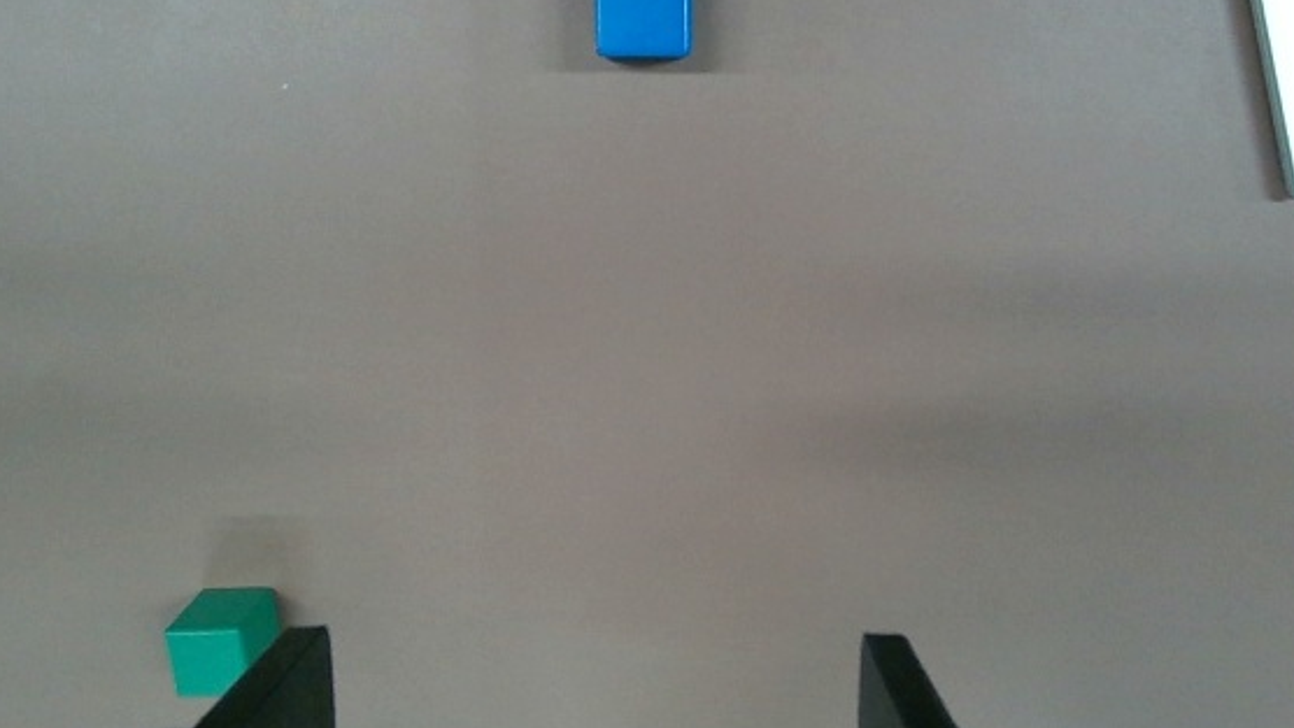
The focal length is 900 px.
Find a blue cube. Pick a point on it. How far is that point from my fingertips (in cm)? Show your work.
Where the fingertips would meet: pixel (605, 656), depth ≈ 16.4 cm
Blue cube: pixel (643, 8), depth ≈ 45.9 cm
Ahead = object depth - fingertip depth = 45.9 - 16.4 = 29.5 cm
Right of the fingertips ≈ 0.0 cm
Down from the fingertips ≈ -22.4 cm
Distance = √(ahead² + right² + down²) = √(29.5² + 0.0² + (-22.4)²) = 37.0 cm
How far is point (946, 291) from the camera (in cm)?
54.9
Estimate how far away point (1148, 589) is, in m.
0.604
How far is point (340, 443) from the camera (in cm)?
57.5
